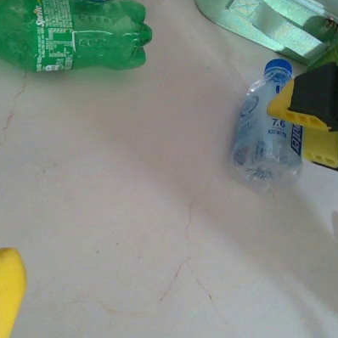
Does the end effector need a leftward or rightward shift to align with the bottle at (265,128)?
Answer: Right
Estimate the distance from the camera to the bottle at (265,128).
Answer: 31.5 cm
